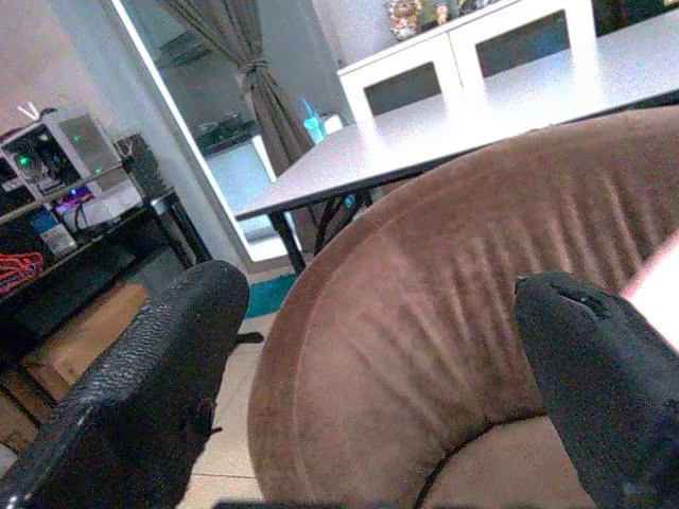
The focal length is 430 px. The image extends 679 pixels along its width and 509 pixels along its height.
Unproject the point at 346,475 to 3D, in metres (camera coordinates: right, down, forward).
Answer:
(0.004, 0.269, 0.521)

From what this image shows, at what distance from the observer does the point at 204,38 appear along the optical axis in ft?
5.487

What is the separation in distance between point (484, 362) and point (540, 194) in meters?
0.242

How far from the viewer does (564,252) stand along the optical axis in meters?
0.559

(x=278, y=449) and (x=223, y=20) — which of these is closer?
(x=278, y=449)

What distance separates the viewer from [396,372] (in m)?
0.580

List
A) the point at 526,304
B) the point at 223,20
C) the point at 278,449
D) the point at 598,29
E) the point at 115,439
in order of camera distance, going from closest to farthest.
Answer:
the point at 115,439
the point at 526,304
the point at 278,449
the point at 598,29
the point at 223,20

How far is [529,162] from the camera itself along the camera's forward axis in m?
0.592

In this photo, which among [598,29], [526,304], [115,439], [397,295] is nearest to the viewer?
[115,439]

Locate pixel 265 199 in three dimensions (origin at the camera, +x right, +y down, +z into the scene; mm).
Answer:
(-173, -122, 960)

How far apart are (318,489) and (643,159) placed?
0.562 metres

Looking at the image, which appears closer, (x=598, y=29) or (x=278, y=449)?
(x=278, y=449)

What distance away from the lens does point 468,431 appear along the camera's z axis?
62.9 cm

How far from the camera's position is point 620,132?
0.557m

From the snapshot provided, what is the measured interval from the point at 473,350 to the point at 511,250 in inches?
5.83

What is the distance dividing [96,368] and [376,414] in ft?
1.759

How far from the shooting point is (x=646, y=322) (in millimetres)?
68

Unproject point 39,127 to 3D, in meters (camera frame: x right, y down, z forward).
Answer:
(-1.080, -0.453, 1.517)

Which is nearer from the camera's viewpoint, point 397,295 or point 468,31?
point 397,295

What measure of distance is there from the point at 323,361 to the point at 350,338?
0.047 meters

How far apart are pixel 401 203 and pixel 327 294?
183mm

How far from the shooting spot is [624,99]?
645 mm

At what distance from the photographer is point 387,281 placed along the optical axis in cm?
60.2
